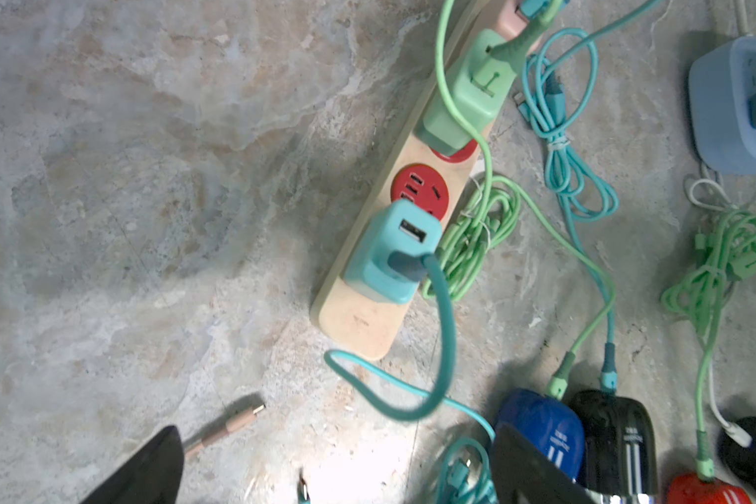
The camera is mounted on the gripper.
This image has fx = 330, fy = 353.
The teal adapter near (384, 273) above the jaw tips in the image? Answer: Yes.
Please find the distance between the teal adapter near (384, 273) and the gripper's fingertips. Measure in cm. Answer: 7.2 cm.
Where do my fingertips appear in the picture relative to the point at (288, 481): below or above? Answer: Above.
